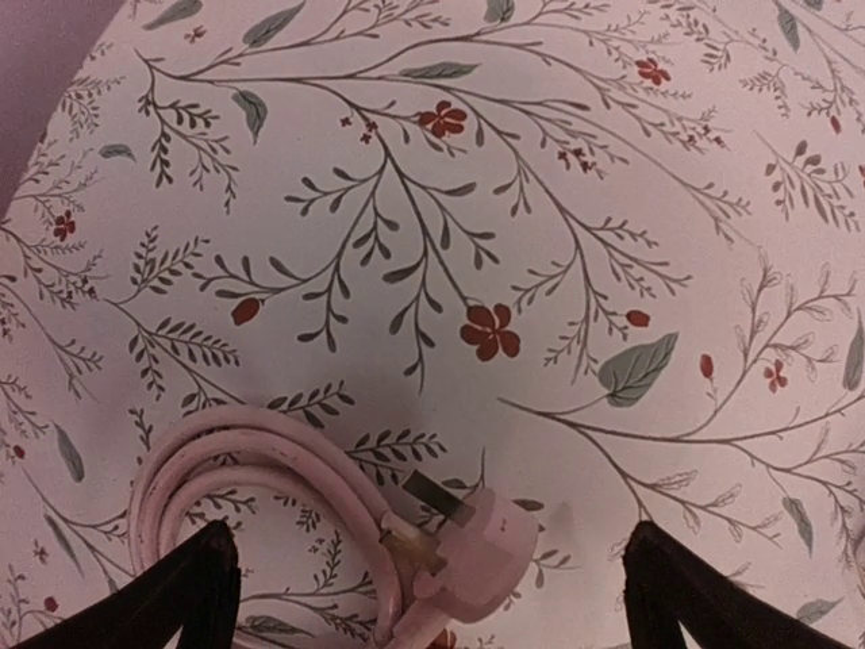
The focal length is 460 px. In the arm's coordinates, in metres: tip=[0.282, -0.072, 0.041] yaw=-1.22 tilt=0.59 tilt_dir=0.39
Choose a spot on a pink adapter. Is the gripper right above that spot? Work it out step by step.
Pink adapter: at (457, 573)
Spot straight below the gripper: (432, 526)
Error right in the picture ≈ 0.007 m
Error up in the picture ≈ -0.008 m
Picture right, in the arm's axes = (cos(yaw), sin(yaw)) = (cos(-1.22), sin(-1.22)) = (0.344, -0.939)
Picture up, in the arm's axes = (-sin(yaw), cos(yaw)) = (0.939, 0.344)
Move = error right · picture right + error up · picture up = 0.007 · (0.344, -0.939) + (-0.008) · (0.939, 0.344) = (-0.005, -0.009) m
Target = tip + move = (0.282, -0.072) + (-0.005, -0.009) = (0.277, -0.081) m
Distance to move = √((-0.005)² + (-0.009)²) = 0.010 m
Lined up (within 0.02 m)? 0.010 < 0.02, so yes
